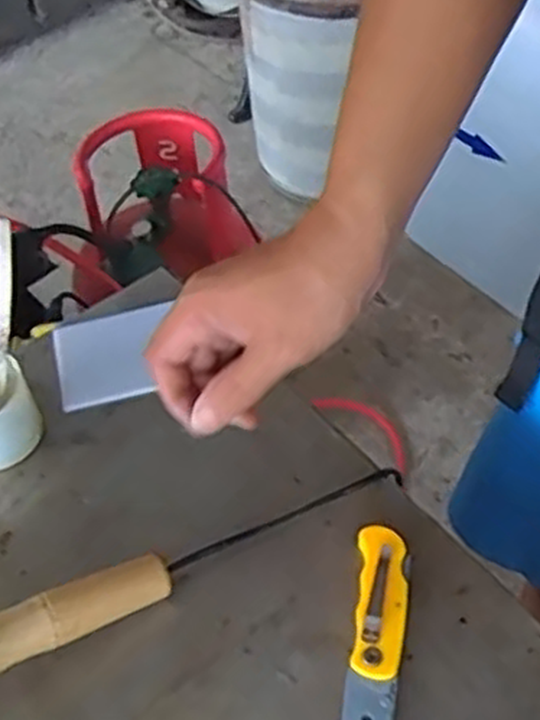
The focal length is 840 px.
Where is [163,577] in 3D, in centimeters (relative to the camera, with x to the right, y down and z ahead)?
(-6.1, 12.5, 47.6)

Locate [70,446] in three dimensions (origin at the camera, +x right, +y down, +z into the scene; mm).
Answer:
(-136, 59, 570)

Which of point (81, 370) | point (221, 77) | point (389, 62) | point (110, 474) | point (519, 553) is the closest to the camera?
point (389, 62)

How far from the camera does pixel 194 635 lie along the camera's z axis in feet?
1.54

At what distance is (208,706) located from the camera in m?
0.45

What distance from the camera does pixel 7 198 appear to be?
205.3cm

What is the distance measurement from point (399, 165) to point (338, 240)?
4.7 cm

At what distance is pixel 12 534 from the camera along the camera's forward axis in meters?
0.52

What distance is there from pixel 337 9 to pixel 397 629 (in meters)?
1.34

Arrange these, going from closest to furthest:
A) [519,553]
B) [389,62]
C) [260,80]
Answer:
[389,62], [519,553], [260,80]

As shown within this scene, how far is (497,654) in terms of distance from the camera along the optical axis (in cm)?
44.9

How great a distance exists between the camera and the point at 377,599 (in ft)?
1.51

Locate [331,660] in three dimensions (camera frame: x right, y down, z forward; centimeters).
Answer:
(3.4, 16.4, 45.2)

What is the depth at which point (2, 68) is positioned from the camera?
8.034 ft

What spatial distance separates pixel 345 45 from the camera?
1757 millimetres

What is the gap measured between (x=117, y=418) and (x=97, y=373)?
44 millimetres

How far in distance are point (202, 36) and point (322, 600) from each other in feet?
7.11

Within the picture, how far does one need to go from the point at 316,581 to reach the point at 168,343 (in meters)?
0.16

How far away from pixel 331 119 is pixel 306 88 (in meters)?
0.08

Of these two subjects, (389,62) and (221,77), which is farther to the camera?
(221,77)

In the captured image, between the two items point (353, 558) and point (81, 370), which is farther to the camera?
point (81, 370)

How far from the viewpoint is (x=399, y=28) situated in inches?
16.25

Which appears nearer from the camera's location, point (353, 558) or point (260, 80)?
point (353, 558)
